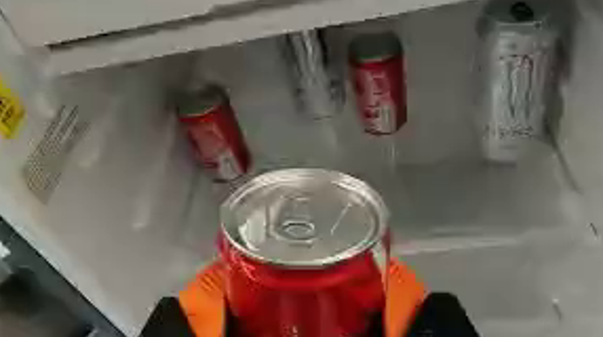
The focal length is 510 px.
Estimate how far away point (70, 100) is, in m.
0.368
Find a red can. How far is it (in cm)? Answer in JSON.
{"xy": [302, 230], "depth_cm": 17.9}
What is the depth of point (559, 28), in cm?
44.5
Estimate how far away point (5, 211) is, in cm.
31.5
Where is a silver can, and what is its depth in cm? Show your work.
Position in the image: (517, 30)
Edge pixels: (477, 80), (555, 80)
Size in the image = 555 - 477 = 78 px
Actual size ~ 6.8 cm
Depth = focal length * actual size / size in the image = 510 * 6.8 / 78 = 44.5 cm
